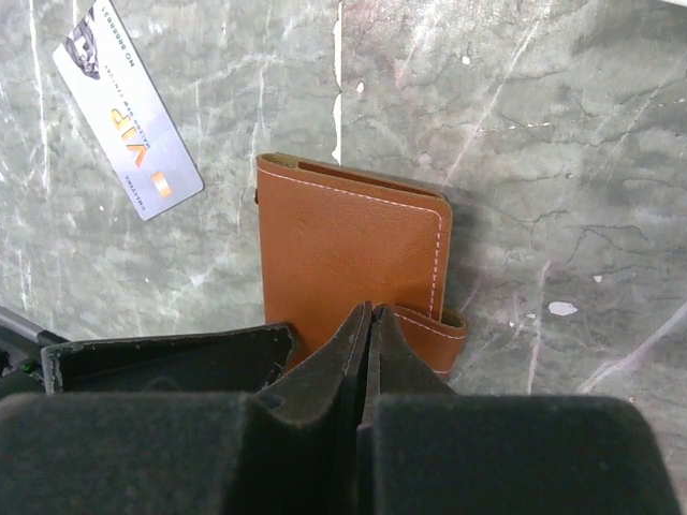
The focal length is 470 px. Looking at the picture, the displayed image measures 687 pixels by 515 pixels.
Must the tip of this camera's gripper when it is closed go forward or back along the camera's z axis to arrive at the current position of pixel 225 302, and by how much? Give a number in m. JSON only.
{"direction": "forward", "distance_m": 0.087}

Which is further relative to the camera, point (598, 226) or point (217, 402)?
point (598, 226)

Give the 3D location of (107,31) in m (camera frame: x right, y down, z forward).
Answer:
(-0.098, -0.095, 0.204)

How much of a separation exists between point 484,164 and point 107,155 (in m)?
0.186

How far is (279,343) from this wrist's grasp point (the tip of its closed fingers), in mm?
48

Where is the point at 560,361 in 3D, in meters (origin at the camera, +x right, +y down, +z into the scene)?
(0.073, 0.035, 0.150)

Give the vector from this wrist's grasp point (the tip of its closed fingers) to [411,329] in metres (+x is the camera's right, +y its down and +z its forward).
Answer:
(0.014, 0.006, 0.006)

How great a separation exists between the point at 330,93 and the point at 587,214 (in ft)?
0.301

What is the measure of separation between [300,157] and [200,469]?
15.0 centimetres

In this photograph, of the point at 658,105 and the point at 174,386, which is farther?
the point at 174,386

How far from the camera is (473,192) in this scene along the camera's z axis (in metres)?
0.145

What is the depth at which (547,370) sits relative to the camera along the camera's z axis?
155 mm

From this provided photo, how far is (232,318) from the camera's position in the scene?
0.780ft

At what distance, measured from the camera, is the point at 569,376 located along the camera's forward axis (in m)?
0.151

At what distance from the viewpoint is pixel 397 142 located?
5.99 inches

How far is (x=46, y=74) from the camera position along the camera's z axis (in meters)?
0.240

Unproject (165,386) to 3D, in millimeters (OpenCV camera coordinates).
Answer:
(-57, 42, 156)

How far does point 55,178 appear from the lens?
0.897 feet

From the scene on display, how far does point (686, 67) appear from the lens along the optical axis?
0.338 ft

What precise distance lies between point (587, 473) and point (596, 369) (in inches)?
5.38

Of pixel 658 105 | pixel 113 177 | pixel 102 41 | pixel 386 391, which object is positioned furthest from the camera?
pixel 113 177

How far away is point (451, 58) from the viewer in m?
0.132

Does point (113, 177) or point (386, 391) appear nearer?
point (386, 391)

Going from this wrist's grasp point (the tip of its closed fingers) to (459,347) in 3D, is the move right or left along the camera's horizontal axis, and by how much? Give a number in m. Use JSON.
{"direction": "right", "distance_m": 0.030}

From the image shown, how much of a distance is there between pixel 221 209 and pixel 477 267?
0.116m

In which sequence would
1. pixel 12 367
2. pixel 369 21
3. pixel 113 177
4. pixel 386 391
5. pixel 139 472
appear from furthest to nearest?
1. pixel 12 367
2. pixel 113 177
3. pixel 369 21
4. pixel 386 391
5. pixel 139 472

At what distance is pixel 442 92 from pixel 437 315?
71 mm
